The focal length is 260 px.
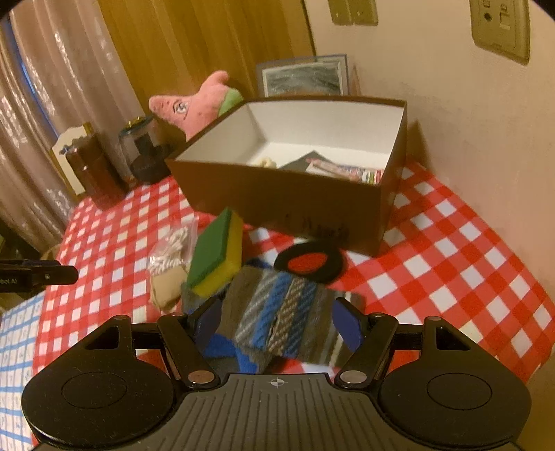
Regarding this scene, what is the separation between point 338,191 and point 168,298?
26.3 cm

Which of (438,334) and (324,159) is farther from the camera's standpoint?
(324,159)

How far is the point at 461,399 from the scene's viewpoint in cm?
4.1

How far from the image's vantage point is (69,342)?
32.4 centimetres

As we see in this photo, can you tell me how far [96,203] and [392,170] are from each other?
68.2 centimetres

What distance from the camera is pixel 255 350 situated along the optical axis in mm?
237

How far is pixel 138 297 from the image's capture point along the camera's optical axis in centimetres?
36.6

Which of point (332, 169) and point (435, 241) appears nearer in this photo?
point (435, 241)

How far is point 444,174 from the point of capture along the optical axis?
0.364 metres

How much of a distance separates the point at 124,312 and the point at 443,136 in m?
0.580

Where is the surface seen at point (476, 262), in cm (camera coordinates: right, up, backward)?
(25.7, -2.8, -26.3)

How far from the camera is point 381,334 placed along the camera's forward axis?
78mm

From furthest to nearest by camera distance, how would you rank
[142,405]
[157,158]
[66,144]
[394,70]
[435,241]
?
[66,144] > [157,158] > [394,70] > [435,241] > [142,405]

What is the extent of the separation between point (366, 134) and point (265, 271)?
32.5 cm

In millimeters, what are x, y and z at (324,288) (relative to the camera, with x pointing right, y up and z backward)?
(51, -52, -276)

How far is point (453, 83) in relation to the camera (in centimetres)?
25.2

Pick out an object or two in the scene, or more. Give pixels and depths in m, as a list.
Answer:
- brown box (295, 201): 0.306 m
- striped sock (278, 323): 0.245 m
- sponge (217, 252): 0.291 m

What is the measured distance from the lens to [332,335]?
241mm
